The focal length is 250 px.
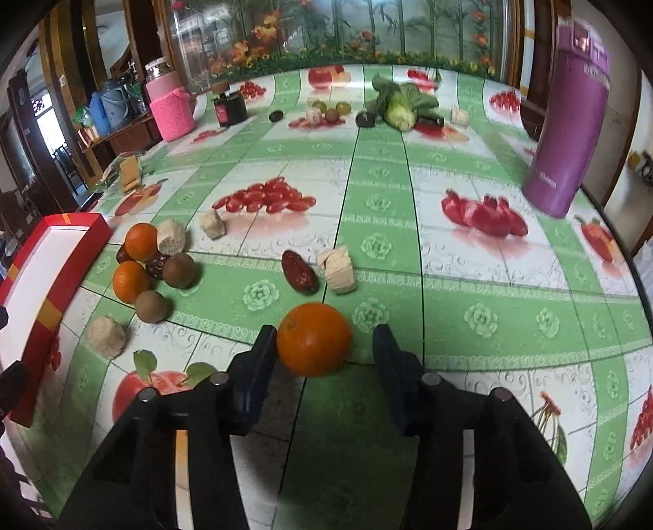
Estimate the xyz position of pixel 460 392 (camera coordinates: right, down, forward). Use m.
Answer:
(0.046, 0.042, 0.069)

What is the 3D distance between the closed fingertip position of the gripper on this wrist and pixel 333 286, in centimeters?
2.8

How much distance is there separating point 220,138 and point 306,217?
277 mm

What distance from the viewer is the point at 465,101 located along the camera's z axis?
1.177 ft

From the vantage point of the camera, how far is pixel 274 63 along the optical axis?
0.922m

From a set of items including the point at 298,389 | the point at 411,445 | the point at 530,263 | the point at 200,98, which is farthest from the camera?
the point at 200,98

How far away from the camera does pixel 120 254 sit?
168 mm

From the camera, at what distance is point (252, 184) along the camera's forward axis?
22.4 centimetres

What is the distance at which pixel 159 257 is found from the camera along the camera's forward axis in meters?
0.160

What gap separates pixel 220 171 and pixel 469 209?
0.860 feet

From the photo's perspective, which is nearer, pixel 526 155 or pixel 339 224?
pixel 339 224

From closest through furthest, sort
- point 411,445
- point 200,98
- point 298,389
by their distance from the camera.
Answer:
point 411,445
point 298,389
point 200,98

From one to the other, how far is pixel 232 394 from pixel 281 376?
0.047 m

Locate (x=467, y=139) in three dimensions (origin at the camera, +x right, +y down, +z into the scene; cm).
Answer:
(21.0, -18.9, 28.6)

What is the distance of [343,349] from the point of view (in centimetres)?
10.3

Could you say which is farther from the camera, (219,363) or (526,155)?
(526,155)

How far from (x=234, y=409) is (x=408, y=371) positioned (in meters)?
0.061

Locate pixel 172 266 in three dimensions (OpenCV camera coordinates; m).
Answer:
(-0.098, -0.002, 0.142)

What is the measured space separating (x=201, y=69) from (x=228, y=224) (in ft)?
4.688

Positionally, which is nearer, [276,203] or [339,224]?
[339,224]

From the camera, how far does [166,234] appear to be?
0.163 meters

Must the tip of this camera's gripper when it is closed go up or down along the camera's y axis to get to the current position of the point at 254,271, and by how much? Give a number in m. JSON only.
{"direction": "up", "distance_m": 0.035}

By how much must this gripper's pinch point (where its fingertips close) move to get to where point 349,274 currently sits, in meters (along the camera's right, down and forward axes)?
(0.012, -0.034, 0.001)

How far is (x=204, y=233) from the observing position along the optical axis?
18.9 cm

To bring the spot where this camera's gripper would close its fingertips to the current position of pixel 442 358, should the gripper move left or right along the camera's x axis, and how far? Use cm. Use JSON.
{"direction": "right", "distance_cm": 6.0}

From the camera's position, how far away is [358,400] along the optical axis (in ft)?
0.342

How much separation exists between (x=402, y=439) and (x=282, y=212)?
17.3 cm
